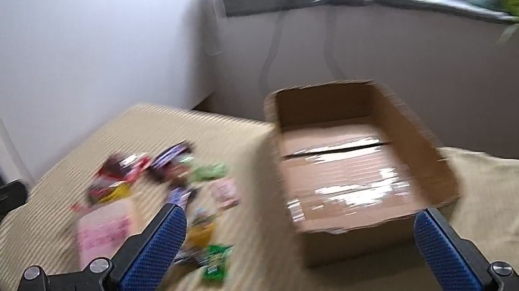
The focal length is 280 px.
- Compared with 0.4 meters, is the box at (355, 169) wider? (Y/N)
- N.
- The box at (355, 169) is where the snacks has to end up. Which way does it move, left or right?
- Right.
